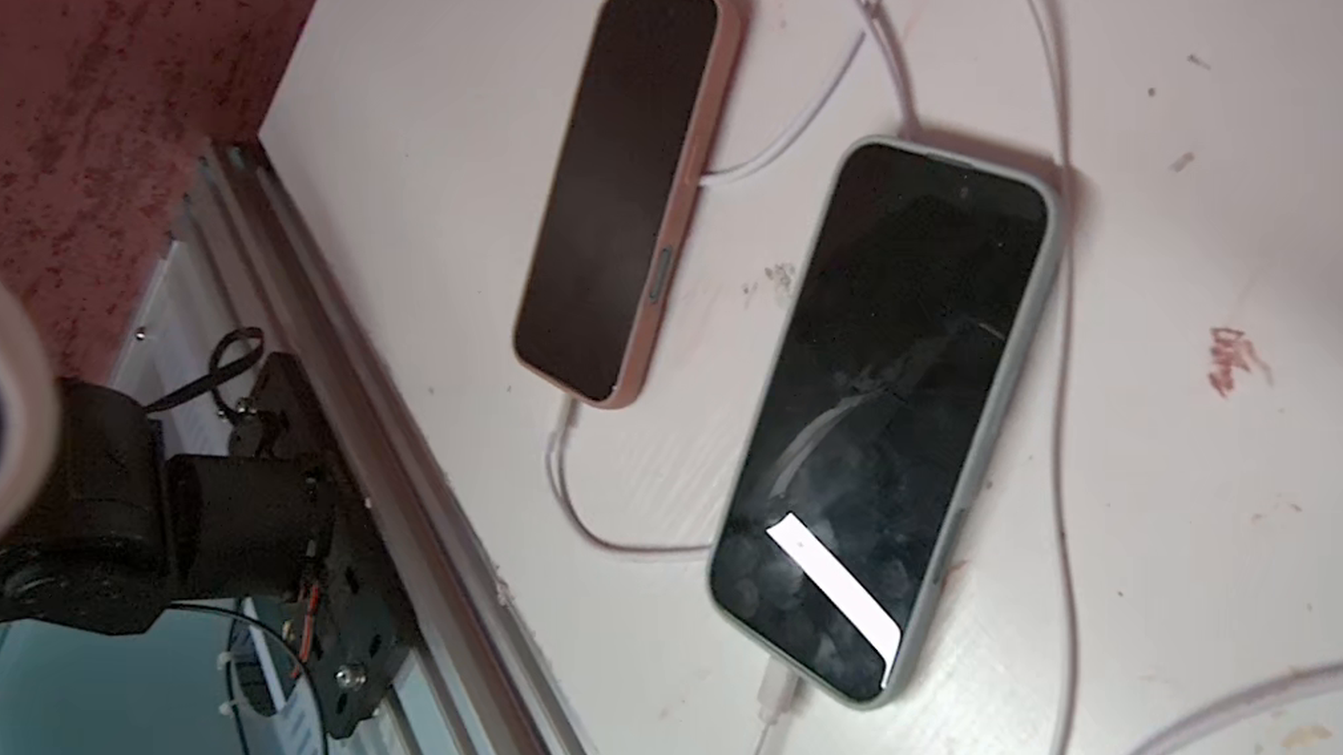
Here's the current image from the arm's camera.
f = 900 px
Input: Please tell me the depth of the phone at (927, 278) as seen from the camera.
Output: ~0.26 m
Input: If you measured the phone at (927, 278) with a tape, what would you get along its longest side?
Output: ~0.15 m
